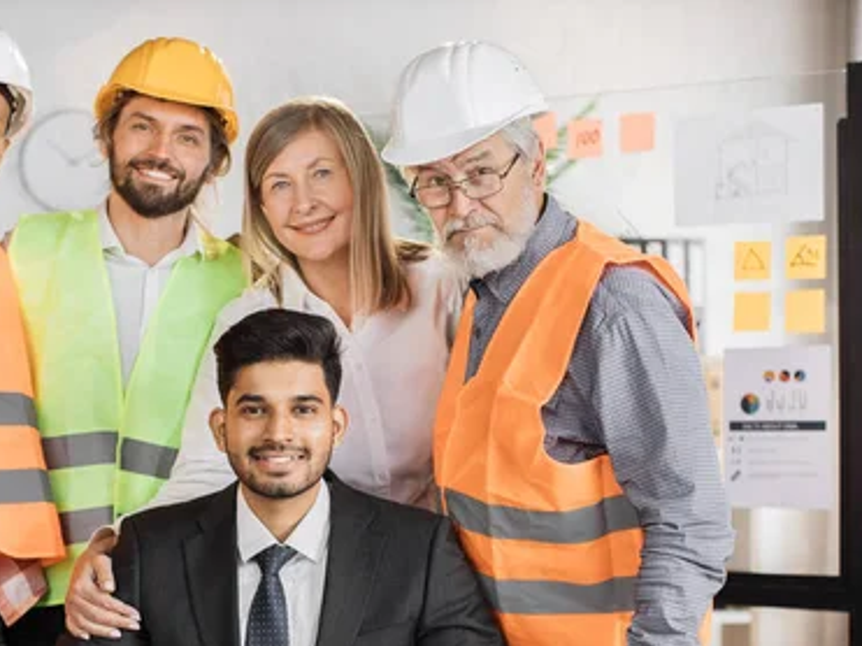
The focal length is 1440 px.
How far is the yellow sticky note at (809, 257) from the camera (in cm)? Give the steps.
Opposite edges: (806, 234), (806, 280)
Physical size ≈ 10.6 cm
Size in pixels = 280 − 234 = 46 px
Depth = focal length × physical size ÷ size in pixels = 1440 × 10.6 ÷ 46 = 331.8 cm
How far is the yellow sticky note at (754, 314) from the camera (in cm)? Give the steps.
Opposite edges: (752, 291), (752, 332)
Physical size ≈ 9.8 cm
Size in pixels = 332 − 291 = 41 px
Depth = focal length × physical size ÷ size in pixels = 1440 × 9.8 ÷ 41 = 344.2 cm
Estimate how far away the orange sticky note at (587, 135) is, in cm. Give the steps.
Opposite edges: (585, 117), (585, 158)
Physical size ≈ 10.1 cm
Size in pixels = 158 − 117 = 41 px
Depth = focal length × physical size ÷ size in pixels = 1440 × 10.1 ÷ 41 = 354.7 cm
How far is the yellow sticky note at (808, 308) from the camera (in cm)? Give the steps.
Opposite edges: (805, 288), (805, 334)
Physical size ≈ 10.9 cm
Size in pixels = 334 − 288 = 46 px
Depth = focal length × physical size ÷ size in pixels = 1440 × 10.9 ÷ 46 = 341.2 cm
